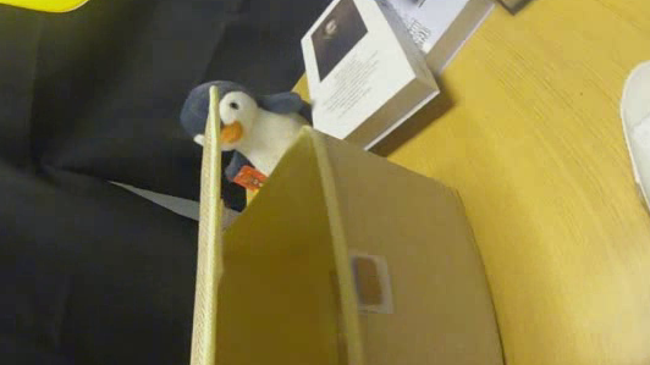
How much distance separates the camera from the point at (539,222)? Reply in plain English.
The point at (539,222) has a depth from the camera of 29.3 centimetres.
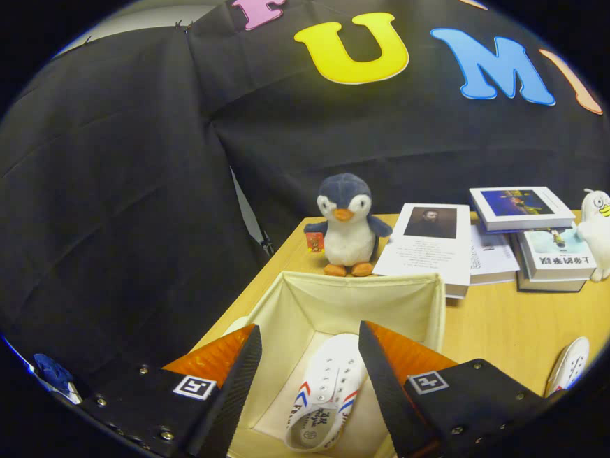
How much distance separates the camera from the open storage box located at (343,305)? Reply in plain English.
The open storage box located at (343,305) has a depth from the camera of 27.4 centimetres.
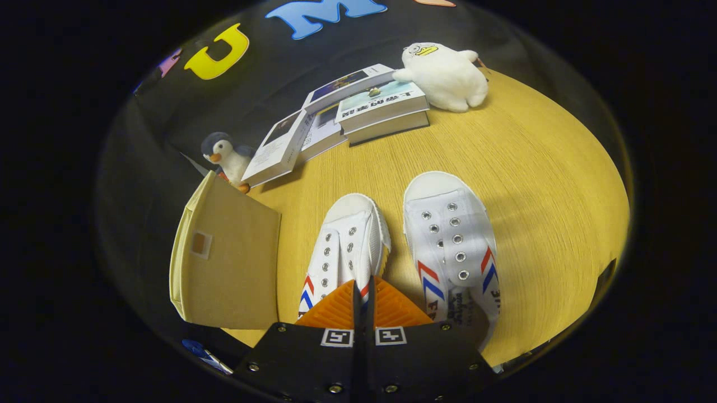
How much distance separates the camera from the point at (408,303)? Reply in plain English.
The point at (408,303) has a depth from the camera of 10.0 centimetres.
